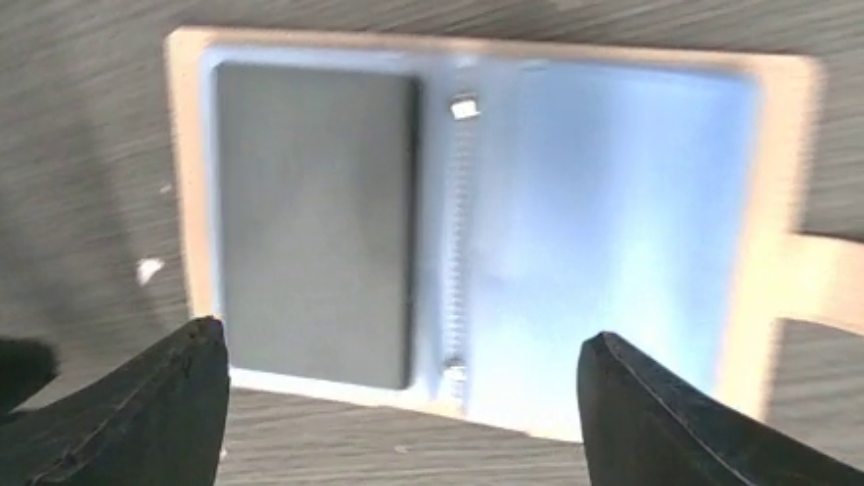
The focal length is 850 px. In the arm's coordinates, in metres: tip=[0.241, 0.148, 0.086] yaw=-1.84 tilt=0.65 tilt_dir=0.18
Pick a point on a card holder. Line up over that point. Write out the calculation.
Card holder: at (467, 200)
Where the gripper would land: (499, 232)
Error right in the picture ~ -0.008 m
Error up in the picture ~ 0.008 m
Picture right, in the arm's axes = (cos(yaw), sin(yaw)) = (cos(-1.84), sin(-1.84)) = (-0.266, -0.964)
Picture up, in the arm's axes = (-sin(yaw), cos(yaw)) = (0.964, -0.266)
Move = error right * picture right + error up * picture up = -0.008 * (-0.266, -0.964) + 0.008 * (0.964, -0.266) = (0.010, 0.006) m
New position = tip + move = (0.241, 0.148) + (0.010, 0.006) = (0.251, 0.154) m
Length of the move = sqrt(0.010**2 + 0.006**2) = 0.012 m
Lined up before the move (within 0.02 m)? 0.012 < 0.02, so yes
